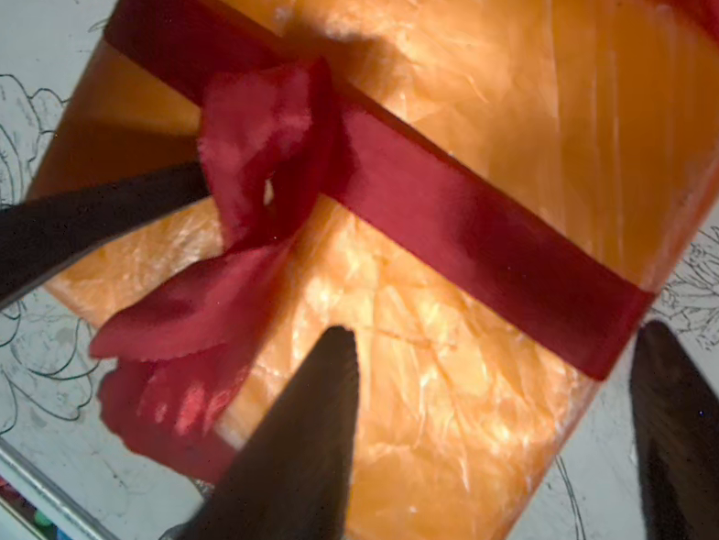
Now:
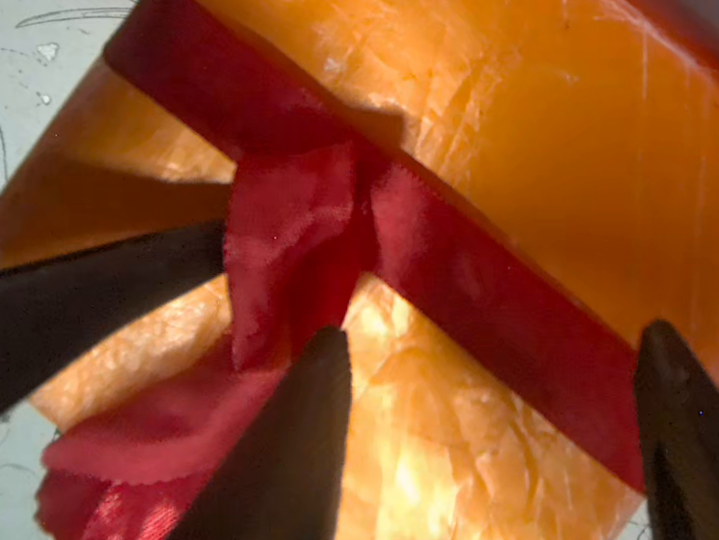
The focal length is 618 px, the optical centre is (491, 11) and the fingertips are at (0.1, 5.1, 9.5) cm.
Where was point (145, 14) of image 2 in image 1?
out of view
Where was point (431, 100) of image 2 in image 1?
[364, 32]
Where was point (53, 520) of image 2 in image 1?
[116, 405]
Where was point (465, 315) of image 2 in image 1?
[412, 222]
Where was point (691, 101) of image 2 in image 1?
[594, 2]
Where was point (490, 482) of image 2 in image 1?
[452, 374]
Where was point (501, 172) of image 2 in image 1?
[428, 89]
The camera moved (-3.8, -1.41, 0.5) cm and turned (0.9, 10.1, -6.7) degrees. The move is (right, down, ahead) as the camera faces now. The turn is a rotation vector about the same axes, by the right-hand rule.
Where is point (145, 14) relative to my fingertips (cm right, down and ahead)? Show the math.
In image 1: out of view, so can't triangulate
Depth by eye ~ 11.9 cm
Right of the camera = (x - centre x) * depth / focal length = (145 - 491) * 11.9 / 618 = -6.7 cm
Down from the camera = (y - centre y) * depth / focal length = (14 - 11) * 11.9 / 618 = 0.1 cm
From the fingertips = (right, down, depth) - fingertips = (-6.7, 0.1, 11.9) - (0.1, 5.1, 9.5) = (-6.8, -5.0, 2.4) cm
Would the fingertips close on that exact spot? no
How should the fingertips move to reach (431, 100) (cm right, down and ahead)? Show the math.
In image 1: (364, 32)
Lens distortion: small
Without the rotation = (364, 32) rotated by (-0.9, -10.1, 6.7) degrees = (243, 21)
Parallax in x = 243 - 431 = -188 px
Pixels from centre = 243 - 491 = -248 px
Depth = (focal length * move right - pixels from centre * move ahead) / parallax = (618 * (-3.8) - (-248) * 0.5) / (-188) = (-2348.4 - (-124)) / (-188) = -2224.4 / (-188) = 11.8 cm
Right of the camera = (x - centre x) * depth / focal length = (431 - 491) * 11.8 / 618 = -1.1 cm
Down from the camera = (y - centre y) * depth / focal length = (100 - 11) * 11.8 / 618 = 1.7 cm
From the fingertips = (right, down, depth) - fingertips = (-1.1, 1.7, 11.8) - (0.1, 5.1, 9.5) = (-1.2, -3.4, 2.3) cm
Would the fingertips close on that exact spot? no
